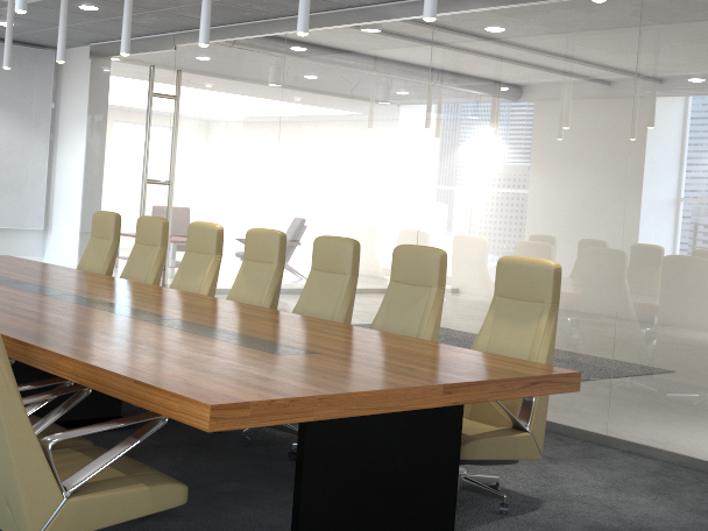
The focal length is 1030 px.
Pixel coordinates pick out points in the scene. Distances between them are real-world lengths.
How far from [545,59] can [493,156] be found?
89 cm

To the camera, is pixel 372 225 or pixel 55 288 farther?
pixel 372 225

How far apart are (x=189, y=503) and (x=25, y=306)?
1.57 m

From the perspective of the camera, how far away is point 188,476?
5.98 metres

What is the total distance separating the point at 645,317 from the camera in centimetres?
764

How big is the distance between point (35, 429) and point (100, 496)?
0.63m

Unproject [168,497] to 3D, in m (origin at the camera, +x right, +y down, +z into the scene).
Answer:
(-0.76, 0.95, 4.23)

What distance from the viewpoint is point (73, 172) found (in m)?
13.7

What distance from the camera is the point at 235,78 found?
36.4 ft

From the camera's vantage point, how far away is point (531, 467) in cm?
698

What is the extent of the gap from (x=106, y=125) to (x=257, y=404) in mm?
9885

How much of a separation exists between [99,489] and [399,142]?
585 cm

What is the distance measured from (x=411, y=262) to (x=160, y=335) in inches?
82.9

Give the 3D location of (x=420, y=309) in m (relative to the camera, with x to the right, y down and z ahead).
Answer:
(0.43, 0.28, 6.73)

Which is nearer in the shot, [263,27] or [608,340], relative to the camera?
[608,340]

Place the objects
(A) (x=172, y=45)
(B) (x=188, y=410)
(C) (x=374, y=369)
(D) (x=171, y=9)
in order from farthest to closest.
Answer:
(A) (x=172, y=45) → (D) (x=171, y=9) → (C) (x=374, y=369) → (B) (x=188, y=410)

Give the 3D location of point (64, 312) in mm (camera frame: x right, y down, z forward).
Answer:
(-1678, 276, 5893)

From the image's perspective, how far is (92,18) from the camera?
36.8 ft

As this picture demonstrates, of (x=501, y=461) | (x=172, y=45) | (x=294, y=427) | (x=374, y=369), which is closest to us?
(x=374, y=369)

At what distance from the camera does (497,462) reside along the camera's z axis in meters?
5.79

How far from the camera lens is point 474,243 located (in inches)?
344

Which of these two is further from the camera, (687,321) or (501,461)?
(687,321)

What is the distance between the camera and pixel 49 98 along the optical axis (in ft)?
45.4
